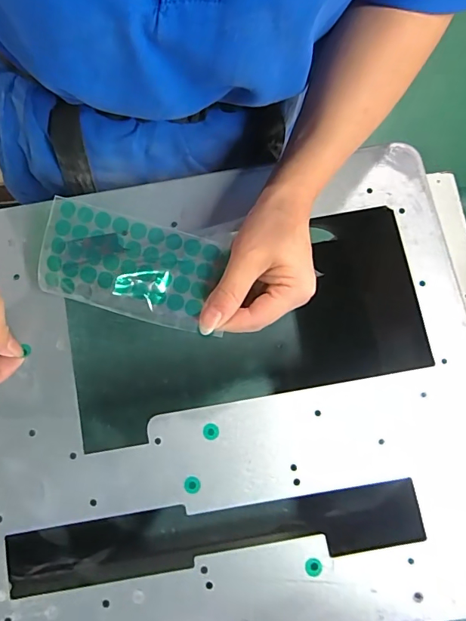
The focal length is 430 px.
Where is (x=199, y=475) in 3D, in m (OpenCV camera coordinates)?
(-0.028, 0.118, 0.325)

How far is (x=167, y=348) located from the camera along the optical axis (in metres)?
0.46

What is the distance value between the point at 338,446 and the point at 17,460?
236mm

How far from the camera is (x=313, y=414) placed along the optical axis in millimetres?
341

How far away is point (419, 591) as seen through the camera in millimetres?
332

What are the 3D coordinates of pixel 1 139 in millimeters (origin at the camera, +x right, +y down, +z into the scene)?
(-227, -168, 385)

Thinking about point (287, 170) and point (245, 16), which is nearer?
point (245, 16)

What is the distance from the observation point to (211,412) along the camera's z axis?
33.0cm

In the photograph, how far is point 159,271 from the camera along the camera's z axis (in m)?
0.29

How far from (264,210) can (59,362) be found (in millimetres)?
190

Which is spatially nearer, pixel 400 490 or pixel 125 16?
pixel 125 16

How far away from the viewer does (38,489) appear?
0.31 meters

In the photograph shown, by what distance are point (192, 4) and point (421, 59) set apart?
18.5 cm

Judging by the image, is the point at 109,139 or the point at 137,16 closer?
the point at 137,16

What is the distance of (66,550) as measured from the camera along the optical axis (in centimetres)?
45.1

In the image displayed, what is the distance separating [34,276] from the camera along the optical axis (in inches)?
12.86

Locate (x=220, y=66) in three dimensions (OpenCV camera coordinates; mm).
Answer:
(-9, -140, 238)

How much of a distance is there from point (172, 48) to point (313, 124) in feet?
0.39

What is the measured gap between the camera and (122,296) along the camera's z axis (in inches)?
11.47

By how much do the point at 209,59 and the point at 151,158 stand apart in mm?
144

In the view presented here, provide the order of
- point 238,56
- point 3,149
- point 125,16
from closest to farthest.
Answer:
point 125,16 < point 238,56 < point 3,149

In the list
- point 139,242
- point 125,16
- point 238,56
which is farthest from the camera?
point 139,242

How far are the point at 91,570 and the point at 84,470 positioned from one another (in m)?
0.15
